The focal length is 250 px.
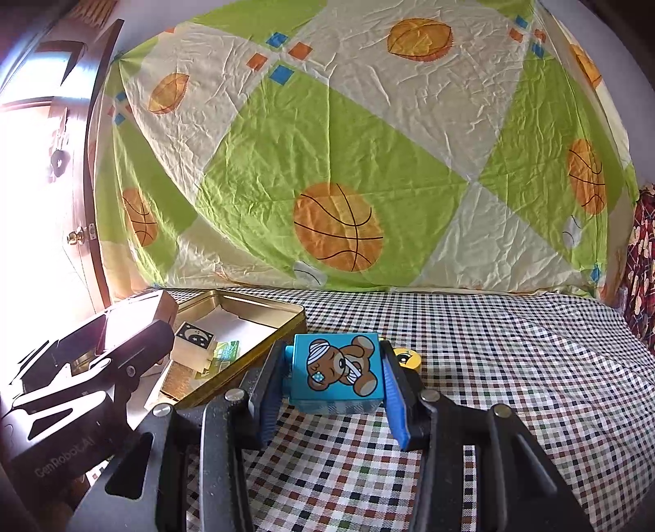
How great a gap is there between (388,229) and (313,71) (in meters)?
0.33

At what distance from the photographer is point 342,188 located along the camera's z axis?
397 mm

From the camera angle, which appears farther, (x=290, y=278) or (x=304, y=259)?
(x=290, y=278)

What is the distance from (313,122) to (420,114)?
18.1 centimetres

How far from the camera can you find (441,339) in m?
0.31

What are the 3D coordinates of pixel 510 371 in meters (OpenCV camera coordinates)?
(0.205, 0.103, 0.220)

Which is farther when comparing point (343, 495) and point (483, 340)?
point (483, 340)

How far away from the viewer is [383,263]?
1.403 ft

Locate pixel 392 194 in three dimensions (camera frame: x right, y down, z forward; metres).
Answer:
(0.102, -0.142, 0.385)

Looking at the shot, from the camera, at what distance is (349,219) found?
1.352 feet

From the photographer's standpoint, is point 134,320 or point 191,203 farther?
point 191,203

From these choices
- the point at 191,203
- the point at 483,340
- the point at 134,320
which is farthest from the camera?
the point at 191,203

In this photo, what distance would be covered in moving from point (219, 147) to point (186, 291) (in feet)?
1.12

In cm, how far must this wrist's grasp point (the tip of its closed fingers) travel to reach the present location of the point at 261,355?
13.1

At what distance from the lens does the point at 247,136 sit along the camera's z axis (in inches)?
15.29

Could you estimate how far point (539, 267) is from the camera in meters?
0.36

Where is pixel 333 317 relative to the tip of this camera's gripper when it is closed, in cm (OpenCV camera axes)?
(0.4, 2.0, 26.2)

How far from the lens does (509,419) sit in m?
0.06

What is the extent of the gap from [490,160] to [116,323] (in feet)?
1.70

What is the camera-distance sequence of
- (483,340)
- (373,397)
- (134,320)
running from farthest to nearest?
(483,340), (134,320), (373,397)

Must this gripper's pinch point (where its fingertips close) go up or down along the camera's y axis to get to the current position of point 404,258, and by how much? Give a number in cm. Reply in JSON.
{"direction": "up", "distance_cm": 7.6}

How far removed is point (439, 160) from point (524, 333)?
0.30 metres

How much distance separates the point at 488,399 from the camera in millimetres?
192

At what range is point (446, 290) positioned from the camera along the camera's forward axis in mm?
430

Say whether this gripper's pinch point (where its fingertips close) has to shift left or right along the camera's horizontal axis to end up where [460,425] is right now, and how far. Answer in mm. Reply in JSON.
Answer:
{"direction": "right", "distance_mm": 38}

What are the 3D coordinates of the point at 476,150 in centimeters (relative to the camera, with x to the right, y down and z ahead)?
(24.6, -22.1, 32.8)

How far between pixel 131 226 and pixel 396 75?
70.0 cm
